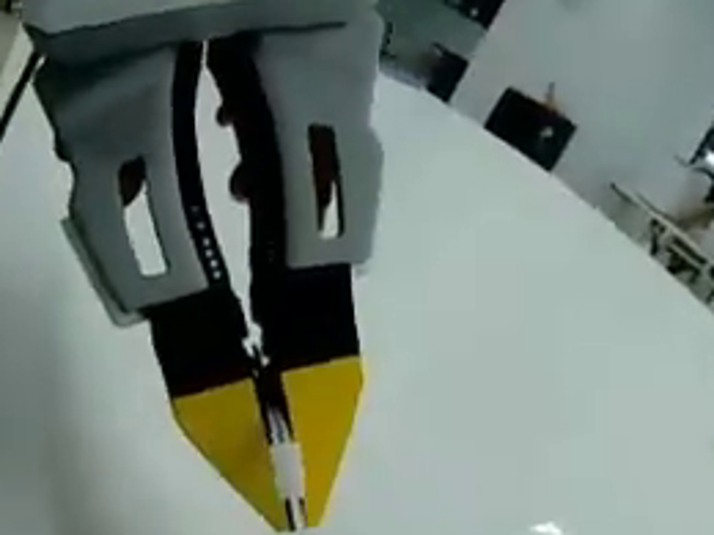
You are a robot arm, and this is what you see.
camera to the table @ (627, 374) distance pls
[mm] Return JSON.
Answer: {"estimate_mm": 430}
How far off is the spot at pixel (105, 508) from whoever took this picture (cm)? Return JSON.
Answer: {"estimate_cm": 16.9}
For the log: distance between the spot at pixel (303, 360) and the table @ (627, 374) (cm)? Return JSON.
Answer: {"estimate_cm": 37.3}
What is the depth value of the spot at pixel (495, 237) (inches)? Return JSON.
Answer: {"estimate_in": 21.5}
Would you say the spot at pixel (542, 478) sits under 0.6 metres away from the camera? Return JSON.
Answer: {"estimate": true}
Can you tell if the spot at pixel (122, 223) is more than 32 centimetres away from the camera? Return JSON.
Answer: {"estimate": false}
